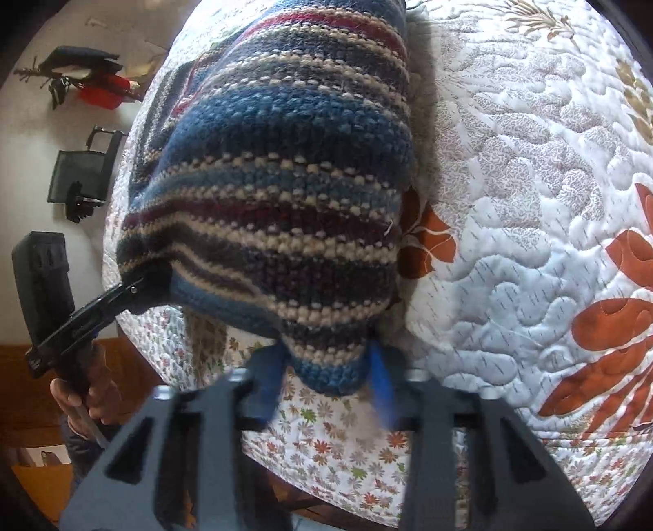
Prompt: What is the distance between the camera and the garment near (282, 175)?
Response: 76 millimetres

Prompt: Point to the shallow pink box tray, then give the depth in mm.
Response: I can't see the shallow pink box tray here.

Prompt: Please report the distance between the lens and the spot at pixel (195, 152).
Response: 78 millimetres

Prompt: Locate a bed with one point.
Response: (529, 204)

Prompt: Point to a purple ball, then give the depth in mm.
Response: No purple ball in view, so I can't say.

